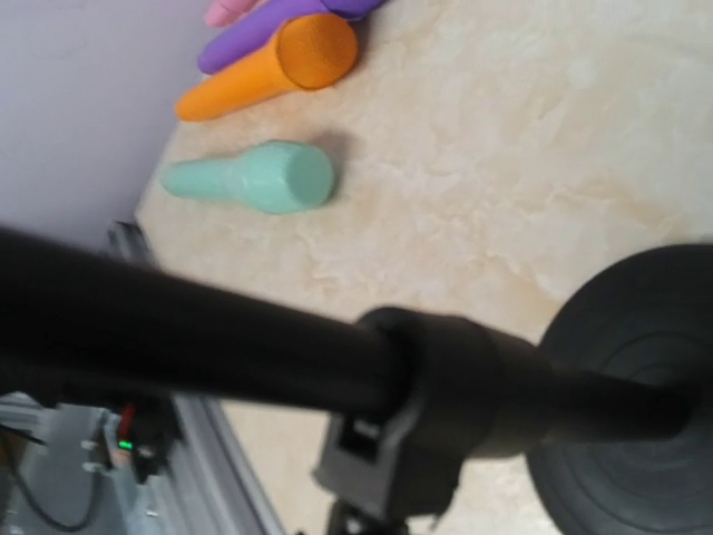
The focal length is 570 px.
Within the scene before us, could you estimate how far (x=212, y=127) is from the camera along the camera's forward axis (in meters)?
0.491

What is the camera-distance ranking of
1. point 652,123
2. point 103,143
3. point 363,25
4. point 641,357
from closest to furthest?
point 641,357 → point 652,123 → point 363,25 → point 103,143

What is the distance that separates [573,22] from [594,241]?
0.104 meters

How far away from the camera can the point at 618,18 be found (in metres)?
0.218

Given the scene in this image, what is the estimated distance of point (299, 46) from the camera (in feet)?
1.067

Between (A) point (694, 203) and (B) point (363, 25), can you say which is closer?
(A) point (694, 203)

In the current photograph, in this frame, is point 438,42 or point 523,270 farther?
point 438,42

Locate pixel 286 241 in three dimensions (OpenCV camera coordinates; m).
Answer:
(-0.041, -0.017, 0.361)

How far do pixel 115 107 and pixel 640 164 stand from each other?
0.516 meters

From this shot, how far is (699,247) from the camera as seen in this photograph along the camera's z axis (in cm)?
16.7

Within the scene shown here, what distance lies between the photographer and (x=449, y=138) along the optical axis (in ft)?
0.907

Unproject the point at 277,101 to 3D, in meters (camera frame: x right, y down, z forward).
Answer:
(-0.055, -0.124, 0.414)

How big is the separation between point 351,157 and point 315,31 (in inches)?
3.10

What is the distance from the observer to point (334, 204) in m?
0.333

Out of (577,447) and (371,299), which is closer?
(577,447)

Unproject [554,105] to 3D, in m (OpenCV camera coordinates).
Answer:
(0.089, -0.071, 0.235)

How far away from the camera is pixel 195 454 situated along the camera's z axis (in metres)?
0.380

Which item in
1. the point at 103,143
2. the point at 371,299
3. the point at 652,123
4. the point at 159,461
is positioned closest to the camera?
the point at 652,123

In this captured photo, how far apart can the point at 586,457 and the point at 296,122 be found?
29.1cm

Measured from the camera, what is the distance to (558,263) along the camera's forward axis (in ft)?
0.716

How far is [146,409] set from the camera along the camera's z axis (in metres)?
0.434

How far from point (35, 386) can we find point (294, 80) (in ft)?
0.961

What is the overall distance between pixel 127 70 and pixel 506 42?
41.8cm
